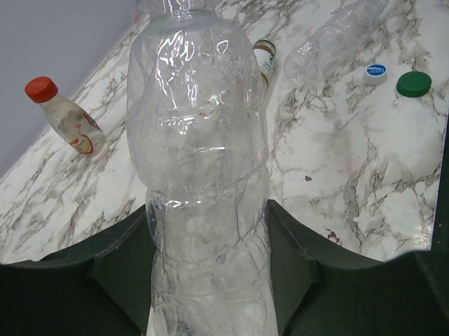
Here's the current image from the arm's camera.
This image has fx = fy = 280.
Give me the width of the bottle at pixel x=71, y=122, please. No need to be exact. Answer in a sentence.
The bottle at pixel x=71, y=122 has a width of 5 cm.
